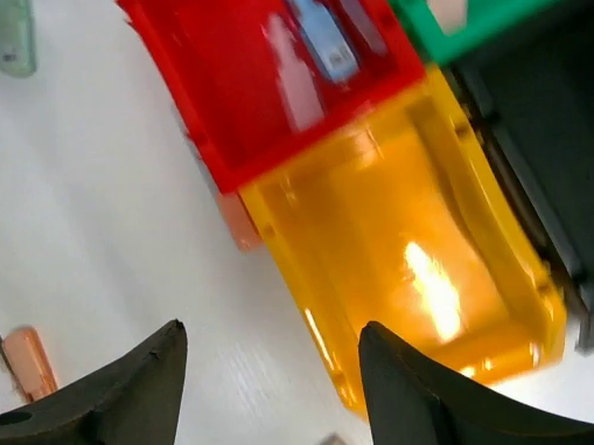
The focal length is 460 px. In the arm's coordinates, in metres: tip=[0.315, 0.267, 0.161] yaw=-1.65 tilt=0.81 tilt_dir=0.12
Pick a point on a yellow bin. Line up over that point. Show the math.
Yellow bin: pixel (388, 226)
Going straight down, the gripper lands at: (312, 291)
Error right in the image ≈ 0.042 m
Error up in the image ≈ 0.036 m
Image right, in the arm's axes = (cos(yaw), sin(yaw)) = (cos(-1.65), sin(-1.65)) = (-0.079, -0.997)
Image up, in the arm's axes = (-sin(yaw), cos(yaw)) = (0.997, -0.079)
Move = error right × image right + error up × image up = 0.042 × (-0.079, -0.997) + 0.036 × (0.997, -0.079) = (0.033, -0.045) m
New position = tip + move = (0.315, 0.267) + (0.033, -0.045) = (0.348, 0.222) m
Length of the move = √(0.033² + (-0.045)²) = 0.056 m
Already lined up (within 0.02 m)? 0.056 ≥ 0.02, so no
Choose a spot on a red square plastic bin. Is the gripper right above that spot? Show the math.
Red square plastic bin: pixel (201, 25)
Going straight down, the gripper lands at: (312, 291)
Error right in the image ≈ -0.087 m
Error up in the image ≈ 0.178 m
Image right, in the arm's axes = (cos(yaw), sin(yaw)) = (cos(-1.65), sin(-1.65)) = (-0.079, -0.997)
Image up, in the arm's axes = (-sin(yaw), cos(yaw)) = (0.997, -0.079)
Move = error right × image right + error up × image up = -0.087 × (-0.079, -0.997) + 0.178 × (0.997, -0.079) = (0.184, 0.073) m
New position = tip + move = (0.315, 0.267) + (0.184, 0.073) = (0.499, 0.340) m
Length of the move = √(0.184² + 0.073²) = 0.198 m
Lined up (within 0.02 m)? 0.198 ≥ 0.02, so no
